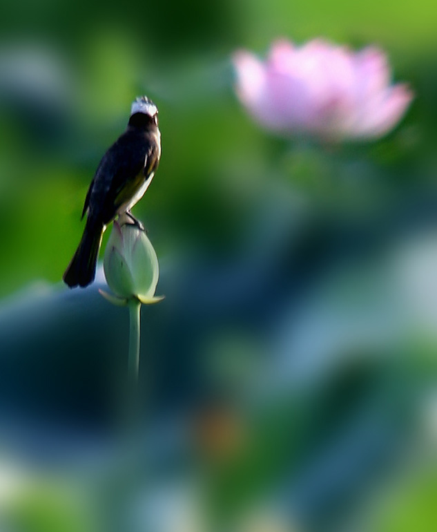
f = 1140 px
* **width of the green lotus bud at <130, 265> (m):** 0.050
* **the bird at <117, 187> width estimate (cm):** 5.2
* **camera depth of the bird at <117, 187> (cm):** 114.2
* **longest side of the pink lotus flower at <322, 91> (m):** 0.182
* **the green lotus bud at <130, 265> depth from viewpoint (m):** 1.052
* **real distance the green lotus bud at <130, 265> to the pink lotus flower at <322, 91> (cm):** 28.9
